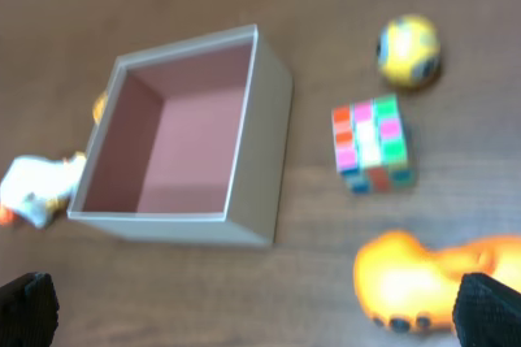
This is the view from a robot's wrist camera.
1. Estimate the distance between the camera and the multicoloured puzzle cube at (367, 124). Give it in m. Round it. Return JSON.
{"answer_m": 0.35}
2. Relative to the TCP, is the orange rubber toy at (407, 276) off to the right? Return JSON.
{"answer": true}
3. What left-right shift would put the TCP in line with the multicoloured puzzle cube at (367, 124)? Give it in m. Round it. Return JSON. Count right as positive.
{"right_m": 0.10}
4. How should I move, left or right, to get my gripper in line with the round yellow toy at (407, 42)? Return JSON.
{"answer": "right"}
